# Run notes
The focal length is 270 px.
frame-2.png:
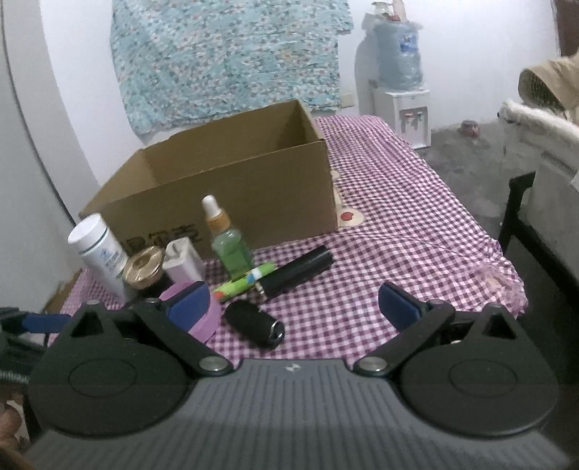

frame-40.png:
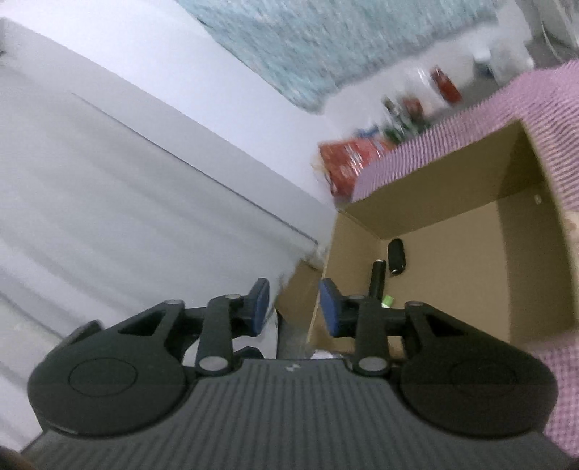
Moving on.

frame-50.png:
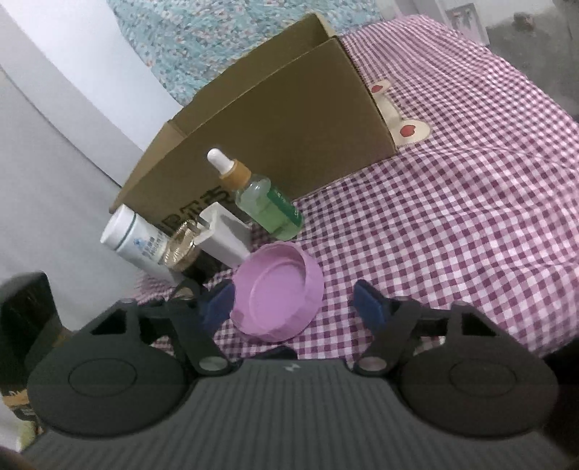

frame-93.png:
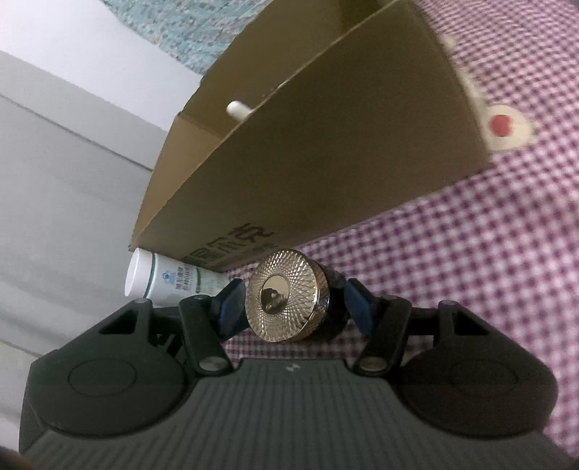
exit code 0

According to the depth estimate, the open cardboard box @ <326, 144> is 14.3 cm from the camera.
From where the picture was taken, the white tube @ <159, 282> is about 24.8 cm away.
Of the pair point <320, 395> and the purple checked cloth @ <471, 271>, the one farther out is the purple checked cloth @ <471, 271>.
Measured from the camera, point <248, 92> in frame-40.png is 129.6 cm away.
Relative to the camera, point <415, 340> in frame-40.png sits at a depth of 6.9 cm.
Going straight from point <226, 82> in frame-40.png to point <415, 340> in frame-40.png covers 143.6 cm.
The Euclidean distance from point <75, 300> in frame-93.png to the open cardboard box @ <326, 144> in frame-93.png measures 127.1 cm.
